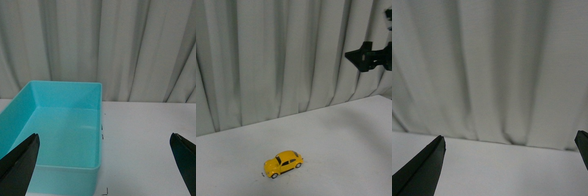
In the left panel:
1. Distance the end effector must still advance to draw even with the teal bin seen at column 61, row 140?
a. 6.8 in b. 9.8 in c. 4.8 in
b
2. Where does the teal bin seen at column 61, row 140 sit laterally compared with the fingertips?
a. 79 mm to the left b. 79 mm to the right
a
